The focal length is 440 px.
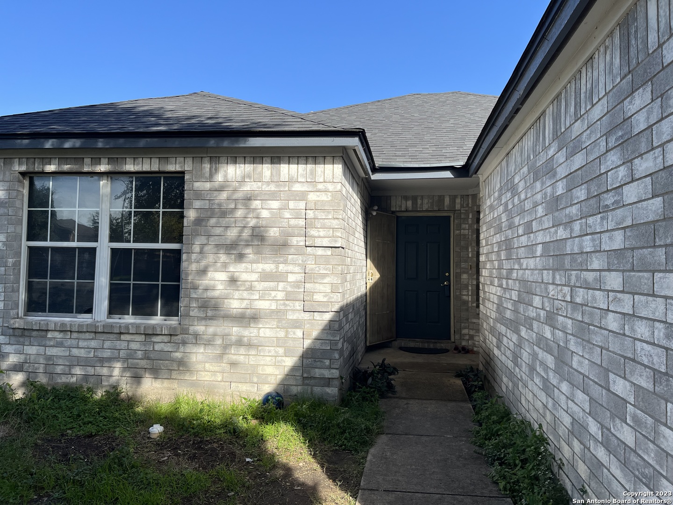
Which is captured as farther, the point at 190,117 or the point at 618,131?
the point at 190,117

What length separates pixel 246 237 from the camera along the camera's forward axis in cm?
492

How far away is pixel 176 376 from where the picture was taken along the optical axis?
16.2 feet

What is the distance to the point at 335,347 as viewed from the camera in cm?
477

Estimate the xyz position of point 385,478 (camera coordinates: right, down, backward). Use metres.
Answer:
(0.38, 1.77, -3.46)

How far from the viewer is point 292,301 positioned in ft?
15.9

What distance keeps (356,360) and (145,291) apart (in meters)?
3.00

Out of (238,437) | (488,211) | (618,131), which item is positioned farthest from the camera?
(488,211)

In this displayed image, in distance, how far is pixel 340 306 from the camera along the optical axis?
4.89m

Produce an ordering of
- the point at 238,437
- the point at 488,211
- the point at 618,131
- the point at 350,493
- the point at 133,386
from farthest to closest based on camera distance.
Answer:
the point at 488,211 > the point at 133,386 > the point at 238,437 > the point at 350,493 > the point at 618,131

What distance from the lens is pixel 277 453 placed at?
12.7 feet

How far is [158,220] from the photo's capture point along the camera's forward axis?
517 centimetres

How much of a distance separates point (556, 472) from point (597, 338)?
1.21 m

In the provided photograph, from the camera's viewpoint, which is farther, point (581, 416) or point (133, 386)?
point (133, 386)

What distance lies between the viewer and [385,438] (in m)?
4.27

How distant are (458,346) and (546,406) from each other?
459cm

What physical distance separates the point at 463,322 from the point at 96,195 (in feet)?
19.8

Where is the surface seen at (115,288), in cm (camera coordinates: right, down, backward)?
(-263, 42, -523)

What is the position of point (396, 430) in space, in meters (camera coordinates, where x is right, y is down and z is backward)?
(0.60, 1.80, -4.46)

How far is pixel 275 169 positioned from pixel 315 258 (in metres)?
1.08

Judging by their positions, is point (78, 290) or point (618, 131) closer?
point (618, 131)

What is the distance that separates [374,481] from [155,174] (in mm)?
4028

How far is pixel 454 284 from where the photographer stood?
7.89 metres
